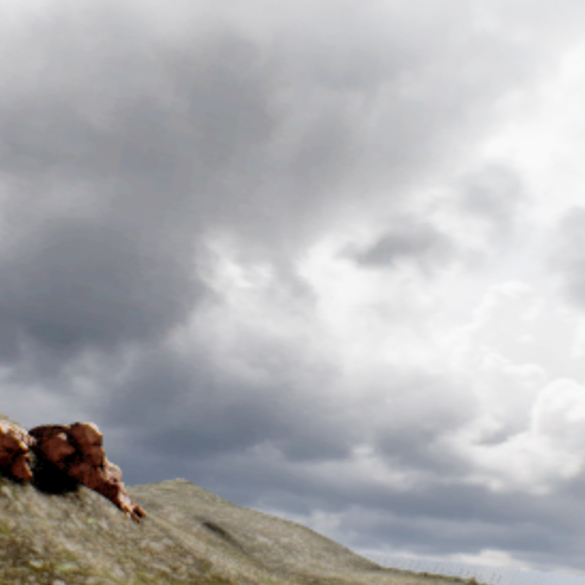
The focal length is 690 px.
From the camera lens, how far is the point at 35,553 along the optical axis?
55.4m

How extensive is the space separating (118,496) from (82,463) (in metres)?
5.75

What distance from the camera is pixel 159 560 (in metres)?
65.0

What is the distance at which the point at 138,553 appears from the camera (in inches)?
2541

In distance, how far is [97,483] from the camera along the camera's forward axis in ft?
246

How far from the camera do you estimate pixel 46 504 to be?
64484 mm

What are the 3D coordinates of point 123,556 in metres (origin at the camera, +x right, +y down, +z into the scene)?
(-15.95, 25.16, 62.78)

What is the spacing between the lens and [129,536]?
6771 centimetres

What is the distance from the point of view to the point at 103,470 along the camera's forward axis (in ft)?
249

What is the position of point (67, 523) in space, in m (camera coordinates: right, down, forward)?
(-21.72, 22.74, 64.41)

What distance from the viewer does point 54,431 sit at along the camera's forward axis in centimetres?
7499

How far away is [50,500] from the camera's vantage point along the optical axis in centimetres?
6555

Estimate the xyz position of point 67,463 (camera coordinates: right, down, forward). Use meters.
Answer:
(-24.76, 19.35, 73.66)

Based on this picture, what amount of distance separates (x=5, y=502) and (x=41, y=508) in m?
3.78
